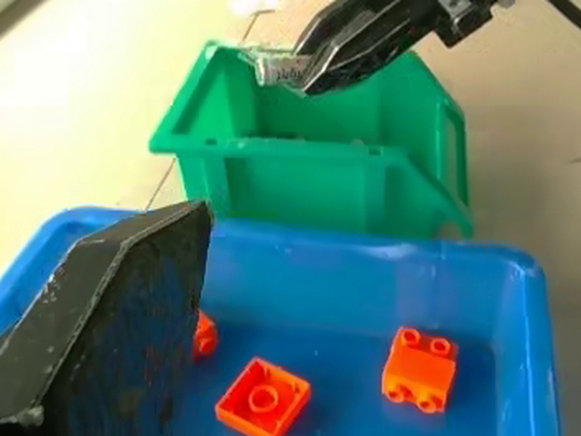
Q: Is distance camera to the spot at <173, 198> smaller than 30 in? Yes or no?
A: yes
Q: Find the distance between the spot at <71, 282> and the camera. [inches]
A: 2.9 in
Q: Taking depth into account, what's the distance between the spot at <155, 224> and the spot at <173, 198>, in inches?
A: 13.8 in
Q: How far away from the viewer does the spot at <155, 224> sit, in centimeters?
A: 8.5 cm
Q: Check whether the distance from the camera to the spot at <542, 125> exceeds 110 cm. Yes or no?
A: no
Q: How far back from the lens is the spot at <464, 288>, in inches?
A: 11.5 in
